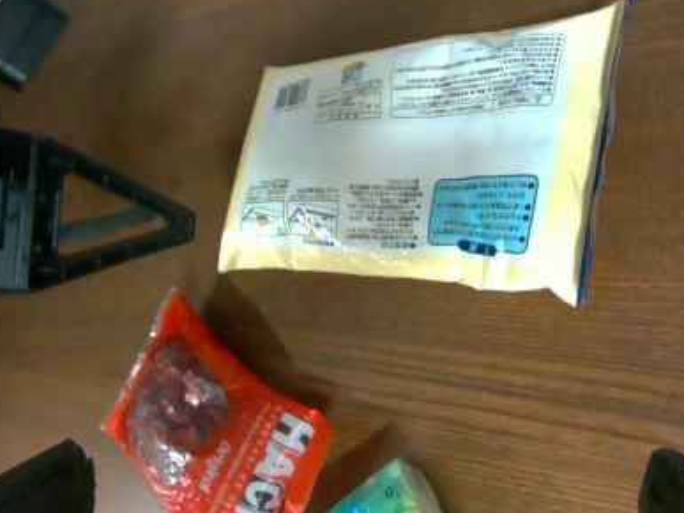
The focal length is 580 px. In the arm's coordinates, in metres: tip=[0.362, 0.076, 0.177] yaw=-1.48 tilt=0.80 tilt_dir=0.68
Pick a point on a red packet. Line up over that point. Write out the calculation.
Red packet: at (225, 444)
Going straight down, the gripper lands at: (573, 424)
Offset right in the picture ≈ -0.176 m
Offset up in the picture ≈ -0.016 m
Picture right, in the arm's axes = (cos(yaw), sin(yaw)) = (cos(-1.48), sin(-1.48)) = (0.091, -0.996)
Picture up, in the arm's axes = (-sin(yaw), cos(yaw)) = (0.996, 0.091)
Move = offset right × picture right + offset up × picture up = -0.176 × (0.091, -0.996) + (-0.016) × (0.996, 0.091) = (-0.032, 0.174) m
Target = tip + move = (0.362, 0.076) + (-0.032, 0.174) = (0.330, 0.250) m
Length of the move = √((-0.032)² + 0.174²) = 0.177 m
Lined up before moving (within 0.02 m)? 0.177 ≥ 0.02, so no
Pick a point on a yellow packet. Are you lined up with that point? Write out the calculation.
Yellow packet: at (418, 176)
Going straight down, the gripper lands at: (573, 424)
Offset right in the picture ≈ -0.060 m
Offset up in the picture ≈ 0.115 m
Picture right, in the arm's axes = (cos(yaw), sin(yaw)) = (cos(-1.48), sin(-1.48)) = (0.091, -0.996)
Picture up, in the arm's axes = (-sin(yaw), cos(yaw)) = (0.996, 0.091)
Move = offset right × picture right + offset up × picture up = -0.060 × (0.091, -0.996) + 0.115 × (0.996, 0.091) = (0.109, 0.070) m
Target = tip + move = (0.362, 0.076) + (0.109, 0.070) = (0.471, 0.146) m
Length of the move = √(0.109² + 0.070²) = 0.130 m
Lined up (within 0.02 m)? 0.130 ≥ 0.02, so no
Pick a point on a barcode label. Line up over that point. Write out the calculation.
Barcode label: at (292, 92)
Going straight down, the gripper lands at: (573, 424)
Offset right in the picture ≈ -0.139 m
Offset up in the picture ≈ 0.182 m
Picture right, in the arm's axes = (cos(yaw), sin(yaw)) = (cos(-1.48), sin(-1.48)) = (0.091, -0.996)
Picture up, in the arm's axes = (-sin(yaw), cos(yaw)) = (0.996, 0.091)
Move = offset right × picture right + offset up × picture up = -0.139 × (0.091, -0.996) + 0.182 × (0.996, 0.091) = (0.169, 0.155) m
Target = tip + move = (0.362, 0.076) + (0.169, 0.155) = (0.531, 0.231) m
Length of the move = √(0.169² + 0.155²) = 0.229 m
Lined up before moving (within 0.02 m)? 0.229 ≥ 0.02, so no
